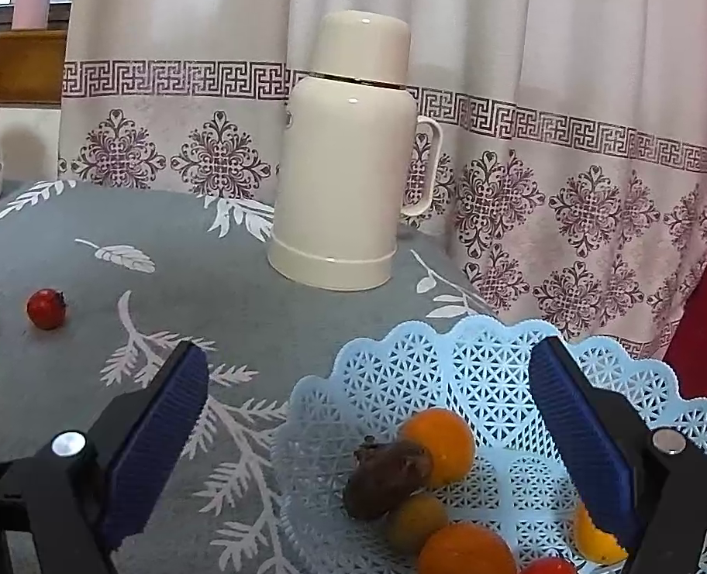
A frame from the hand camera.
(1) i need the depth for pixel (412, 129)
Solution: It's 0.405 m away.
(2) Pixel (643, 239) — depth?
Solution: The depth is 0.771 m.
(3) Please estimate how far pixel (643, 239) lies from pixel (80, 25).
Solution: Around 0.985 m.
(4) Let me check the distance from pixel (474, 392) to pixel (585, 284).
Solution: Around 0.573 m, point to point.
